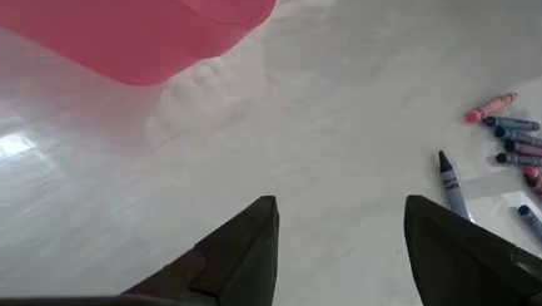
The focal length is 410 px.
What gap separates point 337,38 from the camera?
0.242 metres

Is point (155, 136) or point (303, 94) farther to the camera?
point (303, 94)

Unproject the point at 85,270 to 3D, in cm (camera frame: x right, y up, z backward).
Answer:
(-6.2, -3.9, -14.2)

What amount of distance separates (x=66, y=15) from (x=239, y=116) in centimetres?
8.3

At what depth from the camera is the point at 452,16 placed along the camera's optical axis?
33.5 cm

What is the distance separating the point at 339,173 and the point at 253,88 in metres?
0.064

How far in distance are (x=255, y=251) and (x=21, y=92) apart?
4.49 inches

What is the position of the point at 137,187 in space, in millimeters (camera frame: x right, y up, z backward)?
(-50, -13, -158)

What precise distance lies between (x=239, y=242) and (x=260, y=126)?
0.121m

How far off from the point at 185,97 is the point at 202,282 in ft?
0.412

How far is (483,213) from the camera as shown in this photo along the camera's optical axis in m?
0.277

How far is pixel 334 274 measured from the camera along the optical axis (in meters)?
0.194

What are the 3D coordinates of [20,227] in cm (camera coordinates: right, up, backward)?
(-8.0, -2.4, -13.6)

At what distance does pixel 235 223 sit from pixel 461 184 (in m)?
0.231

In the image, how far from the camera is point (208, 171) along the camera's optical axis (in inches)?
6.88

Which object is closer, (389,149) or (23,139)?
(23,139)

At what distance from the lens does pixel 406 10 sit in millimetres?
296

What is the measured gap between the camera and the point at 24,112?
0.477ft

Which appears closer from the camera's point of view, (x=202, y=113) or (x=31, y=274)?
(x=31, y=274)

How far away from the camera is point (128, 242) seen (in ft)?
0.496

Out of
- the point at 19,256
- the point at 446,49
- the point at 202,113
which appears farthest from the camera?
the point at 446,49

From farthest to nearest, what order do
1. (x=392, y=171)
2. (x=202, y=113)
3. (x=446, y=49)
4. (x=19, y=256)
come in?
(x=446, y=49)
(x=392, y=171)
(x=202, y=113)
(x=19, y=256)

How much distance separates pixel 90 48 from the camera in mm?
143
